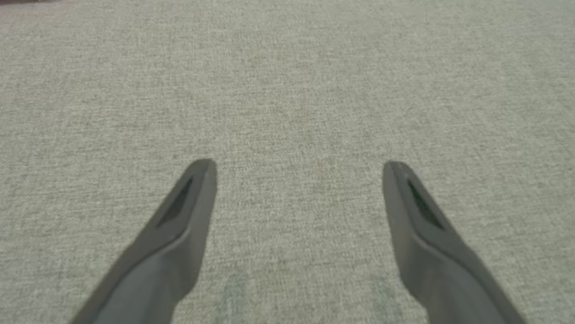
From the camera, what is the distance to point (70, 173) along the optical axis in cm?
16.3

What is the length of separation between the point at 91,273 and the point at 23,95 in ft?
0.354

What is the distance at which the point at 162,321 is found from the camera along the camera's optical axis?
0.076 meters

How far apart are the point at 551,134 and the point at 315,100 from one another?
110 mm

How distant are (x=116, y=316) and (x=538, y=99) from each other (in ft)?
0.708

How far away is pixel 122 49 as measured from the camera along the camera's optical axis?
22.3 centimetres

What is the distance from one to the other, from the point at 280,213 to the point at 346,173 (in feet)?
0.109

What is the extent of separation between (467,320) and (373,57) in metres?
0.182

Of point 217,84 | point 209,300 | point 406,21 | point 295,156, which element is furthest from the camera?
point 406,21

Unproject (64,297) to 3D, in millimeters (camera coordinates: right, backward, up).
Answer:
(-70, -131, -43)

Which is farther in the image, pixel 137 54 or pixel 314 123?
pixel 137 54

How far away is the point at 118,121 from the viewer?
184 millimetres

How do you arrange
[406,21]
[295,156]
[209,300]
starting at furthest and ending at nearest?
[406,21]
[295,156]
[209,300]

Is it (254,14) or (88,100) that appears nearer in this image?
(88,100)

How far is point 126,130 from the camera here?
18.0 centimetres

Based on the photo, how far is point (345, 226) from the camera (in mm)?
152

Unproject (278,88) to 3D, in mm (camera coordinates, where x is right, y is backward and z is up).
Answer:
(-4, -204, 37)

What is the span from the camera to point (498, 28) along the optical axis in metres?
0.258

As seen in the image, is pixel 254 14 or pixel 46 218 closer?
pixel 46 218

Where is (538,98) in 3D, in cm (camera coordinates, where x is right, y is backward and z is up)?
(12.6, -20.7, 3.2)

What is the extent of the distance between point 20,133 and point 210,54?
0.098m

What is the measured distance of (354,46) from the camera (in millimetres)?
233

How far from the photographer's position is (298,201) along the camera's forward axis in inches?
6.24
